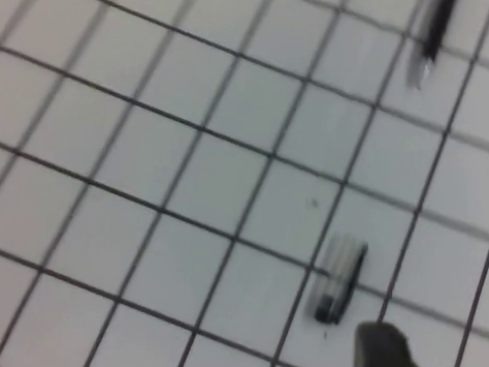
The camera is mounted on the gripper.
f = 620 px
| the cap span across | 1.9cm |
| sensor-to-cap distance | 32.5cm |
